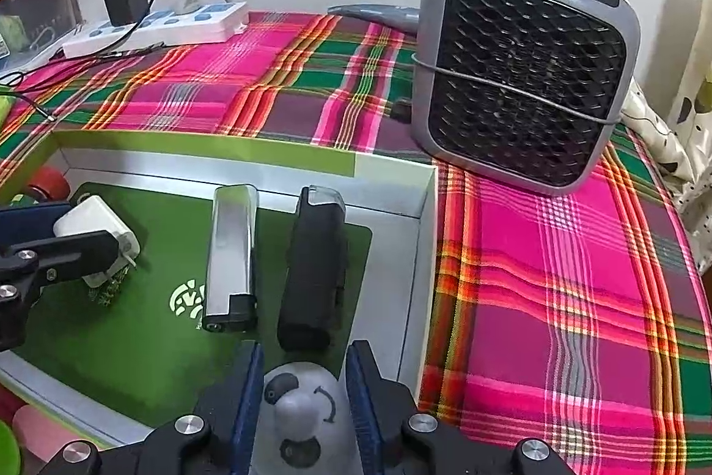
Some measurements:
spatial distance the black case at (313,269) to the silver case at (233,250): 0.044 m.
deeper object, the black case at (313,269) vs the white charger block at (89,220): The white charger block.
deeper object, the silver case at (233,250) vs the green-lined box at (205,166): The green-lined box.
camera-to-grey fan heater at (523,68) distance: 0.137 m.
the silver case at (233,250) grasp width: 0.021 m.
